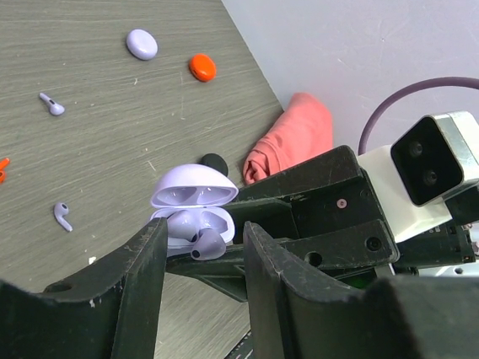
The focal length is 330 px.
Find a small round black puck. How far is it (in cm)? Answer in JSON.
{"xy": [213, 158], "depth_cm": 50.8}
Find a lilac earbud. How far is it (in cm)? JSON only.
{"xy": [60, 209], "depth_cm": 35.3}
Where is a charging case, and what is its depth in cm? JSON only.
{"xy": [196, 188], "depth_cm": 16.0}
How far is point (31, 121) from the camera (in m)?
0.378
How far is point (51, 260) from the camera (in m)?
0.340
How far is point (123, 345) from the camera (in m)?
0.073
